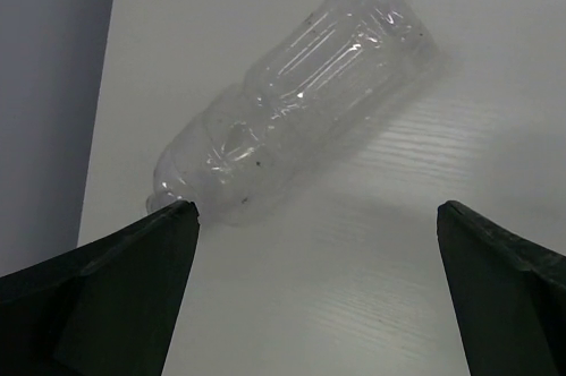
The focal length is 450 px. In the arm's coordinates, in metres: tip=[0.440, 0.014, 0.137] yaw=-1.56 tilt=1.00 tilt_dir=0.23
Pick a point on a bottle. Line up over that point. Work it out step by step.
Bottle: at (363, 47)
Spot straight below the gripper: (387, 198)
Error right in the image ≈ -0.004 m
Error up in the image ≈ 0.081 m
Image right, in the arm's axes = (cos(yaw), sin(yaw)) = (cos(-1.56), sin(-1.56)) = (0.011, -1.000)
Image up, in the arm's axes = (-sin(yaw), cos(yaw)) = (1.000, 0.011)
Move = error right × image right + error up × image up = -0.004 × (0.011, -1.000) + 0.081 × (1.000, 0.011) = (0.081, 0.005) m
Goal = tip + move = (0.440, 0.014) + (0.081, 0.005) = (0.521, 0.019) m
Length of the move = √(0.081² + 0.005²) = 0.081 m
Lined up before moving (within 0.02 m)? 0.081 ≥ 0.02, so no
